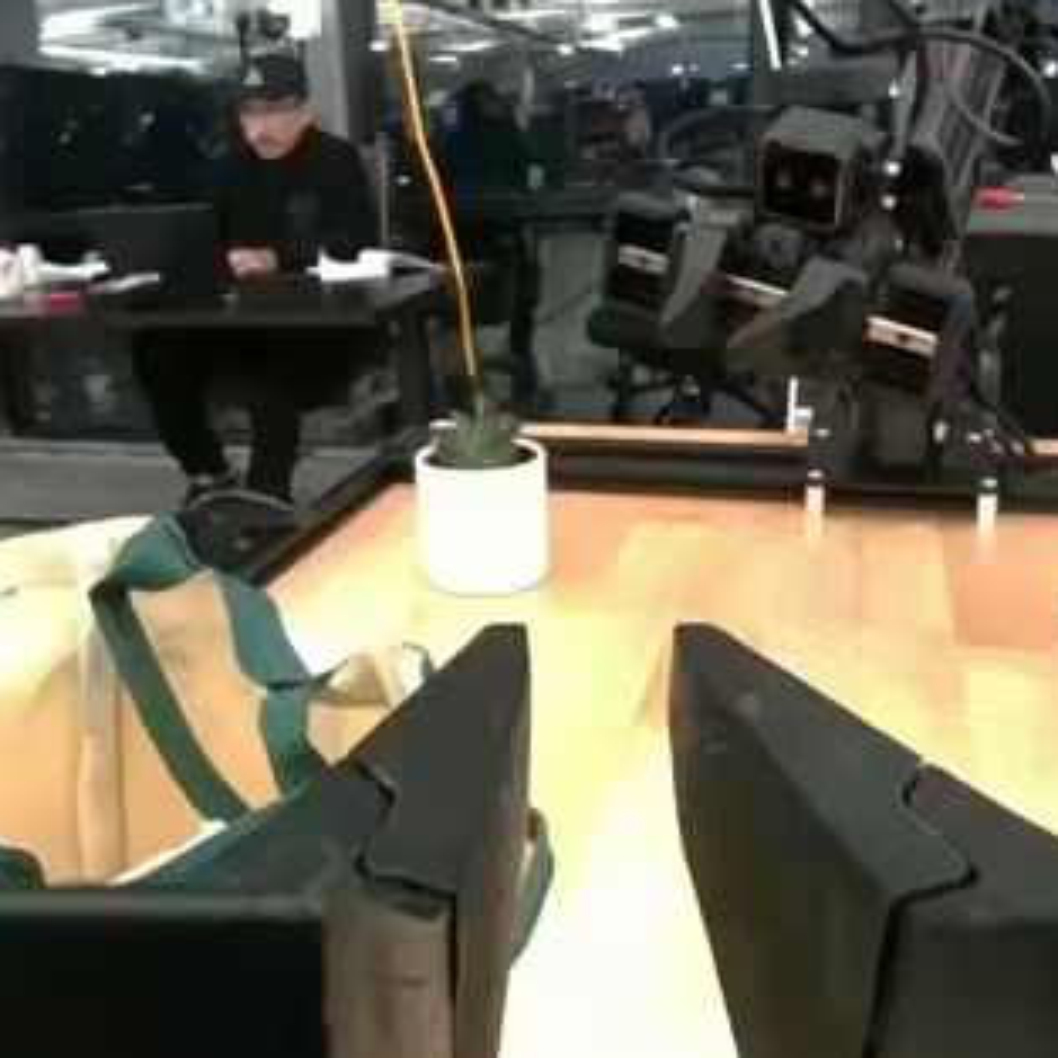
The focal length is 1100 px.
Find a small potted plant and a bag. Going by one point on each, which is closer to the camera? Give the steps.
Small potted plant: pixel (478, 468), depth: about 62.6 cm
Bag: pixel (72, 701), depth: about 31.3 cm
Compare the depths: 31.3 < 62.6
Closer to the camera: bag
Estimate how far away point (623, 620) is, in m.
0.58
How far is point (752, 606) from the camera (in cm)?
58.9
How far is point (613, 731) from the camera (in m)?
0.48
